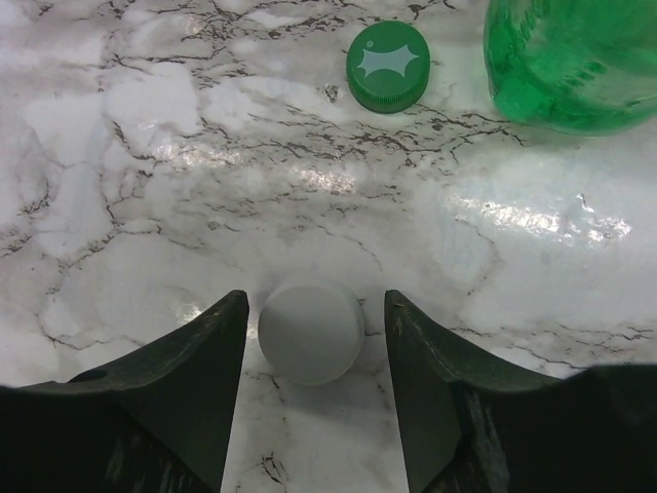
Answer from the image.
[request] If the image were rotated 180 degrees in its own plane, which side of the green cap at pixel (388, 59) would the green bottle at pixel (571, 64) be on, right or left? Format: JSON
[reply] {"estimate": "left"}
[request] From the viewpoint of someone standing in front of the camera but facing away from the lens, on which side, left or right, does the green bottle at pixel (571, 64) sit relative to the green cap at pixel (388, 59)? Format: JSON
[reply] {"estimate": "right"}
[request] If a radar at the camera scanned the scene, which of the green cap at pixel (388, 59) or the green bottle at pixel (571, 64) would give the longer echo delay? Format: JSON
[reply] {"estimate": "the green cap"}
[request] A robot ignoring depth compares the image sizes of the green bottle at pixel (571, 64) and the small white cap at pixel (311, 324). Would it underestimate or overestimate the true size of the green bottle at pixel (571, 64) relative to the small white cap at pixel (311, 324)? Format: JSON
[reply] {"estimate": "overestimate"}
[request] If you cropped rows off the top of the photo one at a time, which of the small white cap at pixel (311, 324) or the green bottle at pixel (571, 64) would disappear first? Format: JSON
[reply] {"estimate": "the green bottle"}
